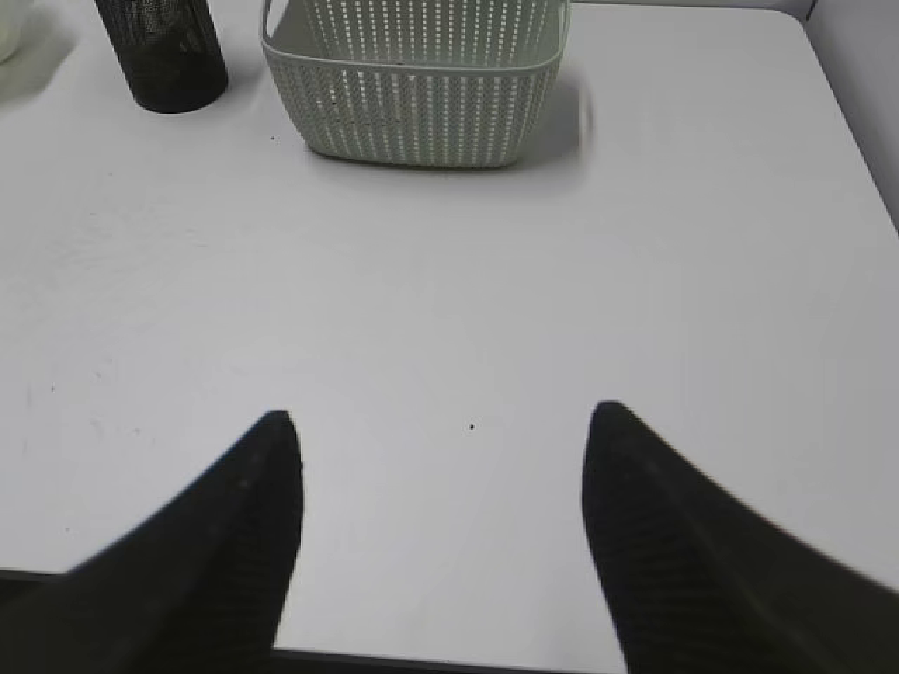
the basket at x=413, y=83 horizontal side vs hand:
Left.
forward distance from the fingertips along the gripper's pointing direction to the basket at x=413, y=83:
363mm.
